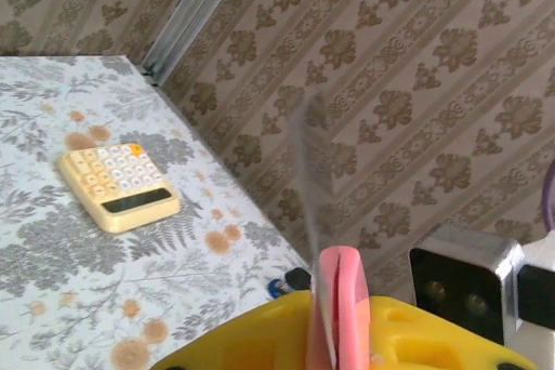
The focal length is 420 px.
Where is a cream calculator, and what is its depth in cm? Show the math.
Position in the image: (117, 183)
Edge pixels: (93, 148), (147, 222)
Span in the image = √((147 − 93)² + (222 − 148)²) = 92 px
Real span ≈ 12.5 cm
Depth = focal length × real span / span in the image = 420 × 12.5 / 92 = 57.1 cm
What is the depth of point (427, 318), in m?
0.078
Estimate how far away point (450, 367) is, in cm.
6.7
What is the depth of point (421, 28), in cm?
66.4
